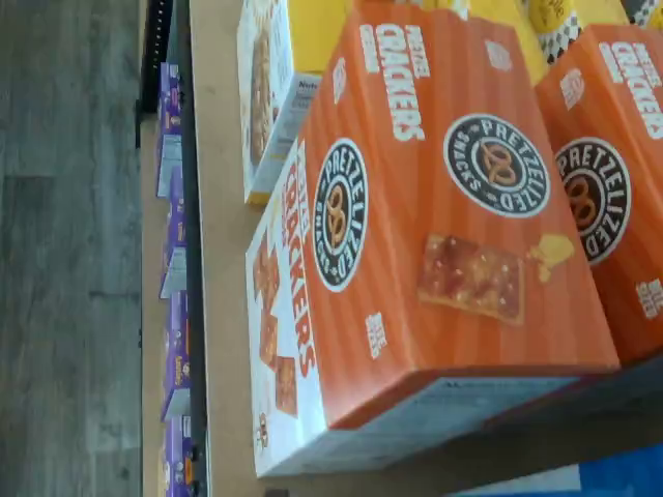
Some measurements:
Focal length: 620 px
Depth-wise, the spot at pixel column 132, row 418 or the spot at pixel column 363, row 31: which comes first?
The spot at pixel column 363, row 31
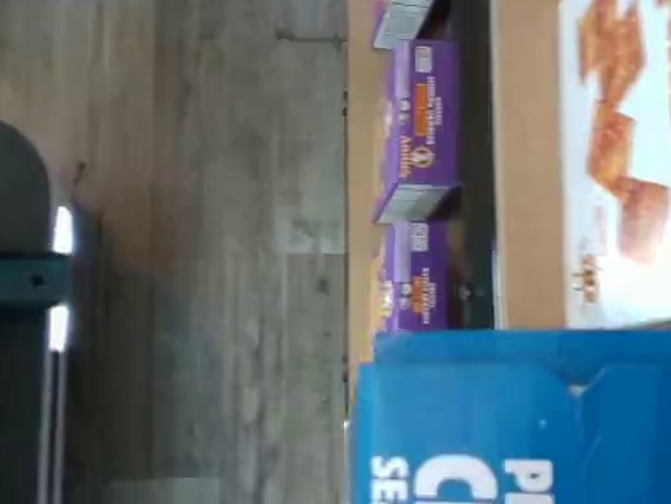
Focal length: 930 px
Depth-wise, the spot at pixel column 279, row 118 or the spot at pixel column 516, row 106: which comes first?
The spot at pixel column 516, row 106
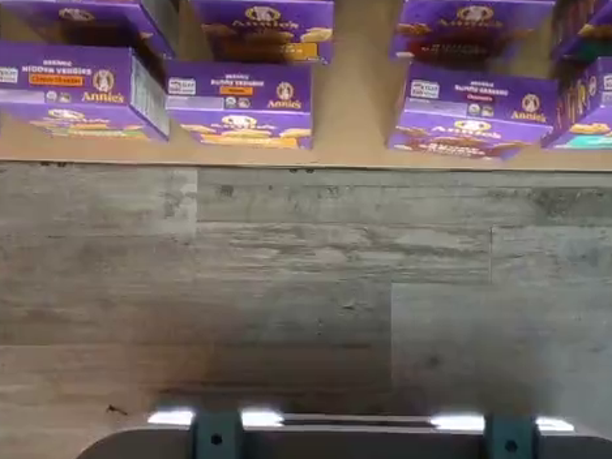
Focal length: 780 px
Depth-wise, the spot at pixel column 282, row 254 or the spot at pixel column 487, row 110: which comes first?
The spot at pixel column 487, row 110
